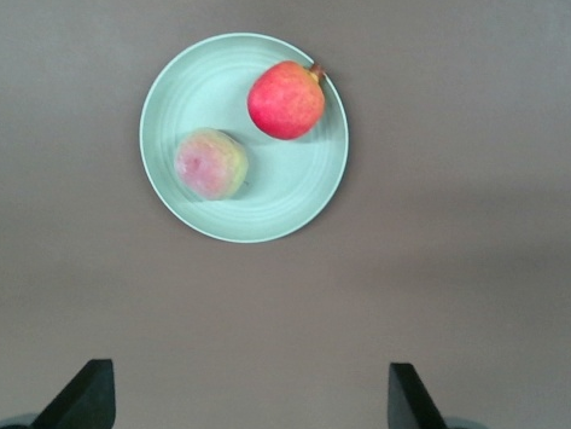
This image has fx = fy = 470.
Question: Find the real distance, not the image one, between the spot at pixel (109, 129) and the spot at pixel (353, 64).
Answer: Looks like 28.4 cm.

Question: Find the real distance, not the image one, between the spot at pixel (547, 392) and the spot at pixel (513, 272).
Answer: Looks like 16.8 cm.

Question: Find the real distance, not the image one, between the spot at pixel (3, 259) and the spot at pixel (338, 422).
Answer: Looks like 46.8 cm.

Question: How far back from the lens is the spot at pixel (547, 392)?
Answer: 58.6 cm, roughly.

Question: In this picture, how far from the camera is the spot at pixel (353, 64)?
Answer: Approximately 50.4 cm.

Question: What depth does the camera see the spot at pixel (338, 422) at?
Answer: The spot at pixel (338, 422) sits about 60.7 cm away.

